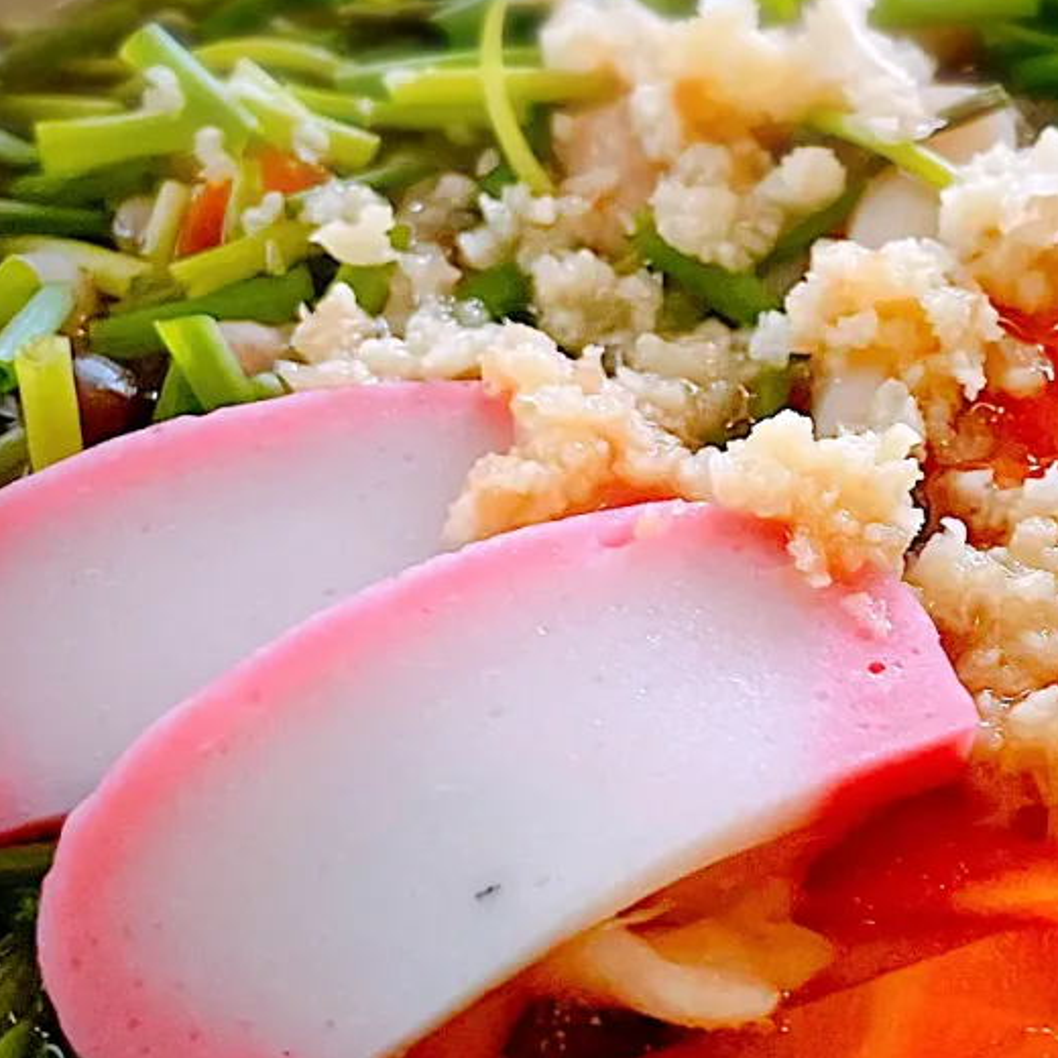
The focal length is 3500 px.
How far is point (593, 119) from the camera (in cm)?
23.8
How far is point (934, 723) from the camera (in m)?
0.194
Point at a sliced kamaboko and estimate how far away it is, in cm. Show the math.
Pixel: (462, 800)
Opposite edges: (55, 1006), (894, 582)
Size in the image = √((894 − 55)² + (1006 − 582)²) = 940 px
Physical size ≈ 5.1 cm
Distance from the camera = focal length × physical size ÷ size in the image = 3500 × 5.1 ÷ 940 = 19.0 cm
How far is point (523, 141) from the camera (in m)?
0.238
